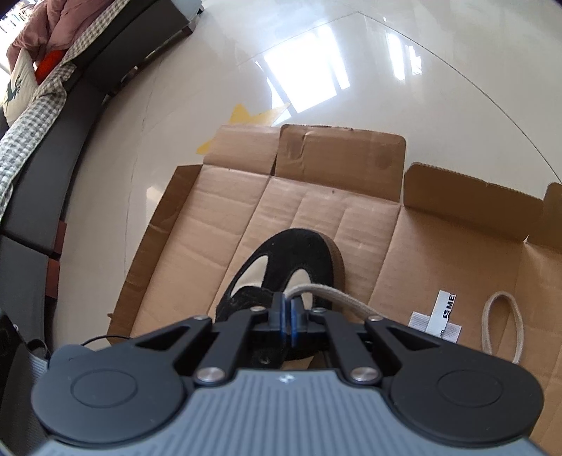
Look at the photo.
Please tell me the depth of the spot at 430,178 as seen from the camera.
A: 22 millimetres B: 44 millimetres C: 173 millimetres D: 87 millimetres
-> C
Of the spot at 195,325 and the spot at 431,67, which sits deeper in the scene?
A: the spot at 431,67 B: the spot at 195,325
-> A
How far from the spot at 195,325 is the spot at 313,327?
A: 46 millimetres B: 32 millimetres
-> A
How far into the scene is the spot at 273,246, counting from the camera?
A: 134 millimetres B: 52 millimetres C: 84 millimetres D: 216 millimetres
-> D
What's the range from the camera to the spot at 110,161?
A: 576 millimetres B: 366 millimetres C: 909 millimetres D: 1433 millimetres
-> A
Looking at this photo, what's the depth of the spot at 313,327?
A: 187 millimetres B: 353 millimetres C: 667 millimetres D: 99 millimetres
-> D
